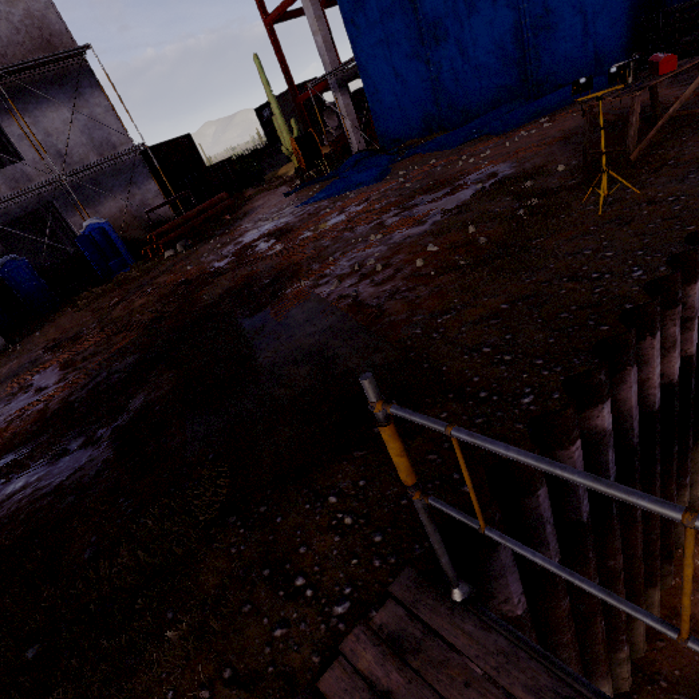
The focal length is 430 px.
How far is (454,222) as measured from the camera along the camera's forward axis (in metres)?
7.60

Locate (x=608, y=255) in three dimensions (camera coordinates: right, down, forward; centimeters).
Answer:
(279, -101, 467)

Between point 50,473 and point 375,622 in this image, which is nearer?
point 375,622

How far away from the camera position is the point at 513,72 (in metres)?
15.7

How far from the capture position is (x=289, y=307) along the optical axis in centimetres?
699

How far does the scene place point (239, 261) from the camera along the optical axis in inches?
487

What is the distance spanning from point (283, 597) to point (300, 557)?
267 millimetres

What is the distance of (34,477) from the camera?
528cm

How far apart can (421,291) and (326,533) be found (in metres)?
3.63

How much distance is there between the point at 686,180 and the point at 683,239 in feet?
5.91

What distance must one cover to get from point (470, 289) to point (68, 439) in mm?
5964

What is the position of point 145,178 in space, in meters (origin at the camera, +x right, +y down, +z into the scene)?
(-10.41, -8.64, 22.54)

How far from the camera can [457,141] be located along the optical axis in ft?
49.0

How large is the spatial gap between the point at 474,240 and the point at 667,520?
4579mm

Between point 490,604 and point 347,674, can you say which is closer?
point 347,674

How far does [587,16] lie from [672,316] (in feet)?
45.7

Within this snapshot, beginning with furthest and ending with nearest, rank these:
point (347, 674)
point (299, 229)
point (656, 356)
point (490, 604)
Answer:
1. point (299, 229)
2. point (656, 356)
3. point (490, 604)
4. point (347, 674)

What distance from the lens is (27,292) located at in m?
17.9

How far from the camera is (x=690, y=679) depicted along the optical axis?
5.48 m

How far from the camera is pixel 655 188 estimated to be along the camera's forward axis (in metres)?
5.71

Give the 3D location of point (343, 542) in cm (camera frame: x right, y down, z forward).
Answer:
(-4, 127, 273)

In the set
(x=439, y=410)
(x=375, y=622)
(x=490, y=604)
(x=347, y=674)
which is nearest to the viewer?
(x=347, y=674)

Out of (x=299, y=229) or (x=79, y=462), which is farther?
(x=299, y=229)
